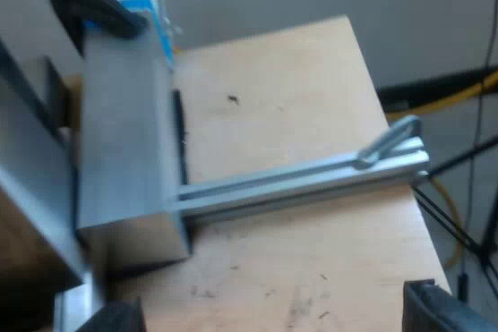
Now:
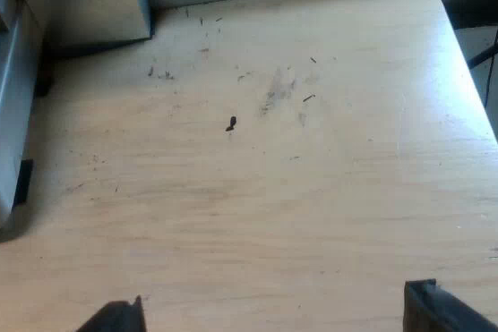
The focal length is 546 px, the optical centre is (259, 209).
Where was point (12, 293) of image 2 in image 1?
out of view
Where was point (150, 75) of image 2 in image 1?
[193, 294]
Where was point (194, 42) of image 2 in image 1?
[226, 259]
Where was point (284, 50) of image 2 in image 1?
[299, 266]
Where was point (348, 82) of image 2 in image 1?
[353, 299]
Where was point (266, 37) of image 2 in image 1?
[283, 253]
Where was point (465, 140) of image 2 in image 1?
out of view
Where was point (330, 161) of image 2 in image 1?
out of view
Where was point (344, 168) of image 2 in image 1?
out of view
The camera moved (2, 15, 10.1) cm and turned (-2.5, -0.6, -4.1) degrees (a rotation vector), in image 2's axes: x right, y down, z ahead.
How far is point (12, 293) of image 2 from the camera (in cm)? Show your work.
Same point in image 1: out of view, so can't triangulate
Depth by eye ≈ 31.5 cm
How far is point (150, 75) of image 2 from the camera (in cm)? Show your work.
Same point in image 1: (193, 294)
Lens distortion: small
With the camera's turn undone = (193, 294) rotated by (2.5, 0.6, 4.1) degrees = (194, 265)
Shift in y = 265 - 75 = 190 px
Pixels from centre = 265 - 209 = 56 px
Depth = (focal length × move down - pixels from centre × move ahead) / shift = (546 × 15 - 56 × 10.1) / 190 = (8190 - 565.6) / 190 = 7624.4 / 190 = 40.1 cm
